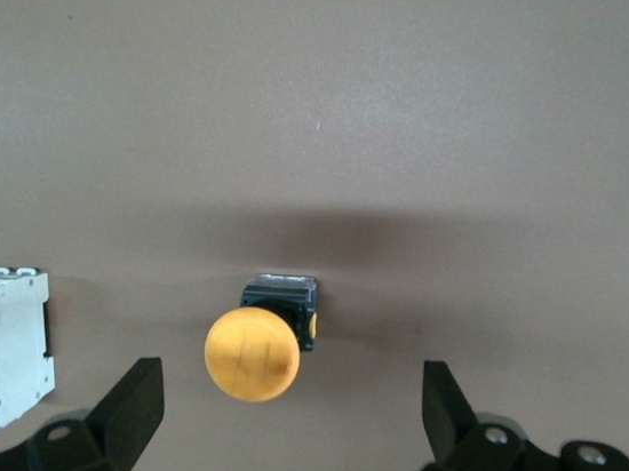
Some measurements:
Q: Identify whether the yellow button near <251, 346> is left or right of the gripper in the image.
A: I'm going with left.
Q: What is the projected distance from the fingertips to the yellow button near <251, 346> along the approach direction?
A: 1.2 centimetres from the fingertips.
